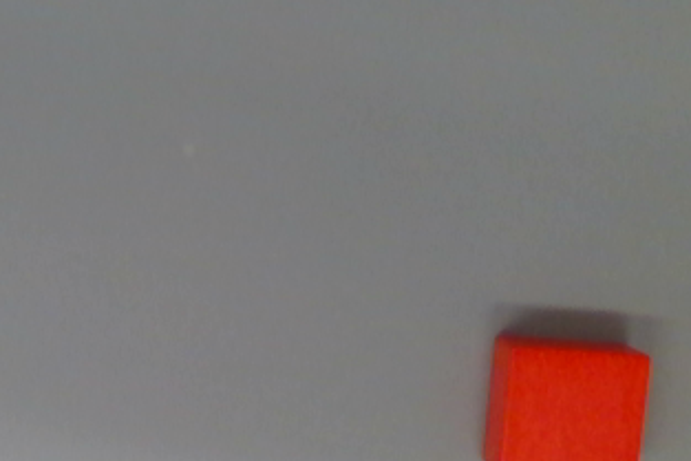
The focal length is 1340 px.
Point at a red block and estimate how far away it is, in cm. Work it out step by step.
Pixel: (566, 398)
Opposite edges: (490, 405), (644, 418)
Size in pixels = √((644 - 490)² + (418 - 405)²) = 155 px
True size ≈ 4.8 cm
Distance from the camera = focal length · true size / size in pixels = 1340 · 4.8 / 155 = 41.5 cm
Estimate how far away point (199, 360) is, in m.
0.451
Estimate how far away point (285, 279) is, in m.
0.448
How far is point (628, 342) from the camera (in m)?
0.453
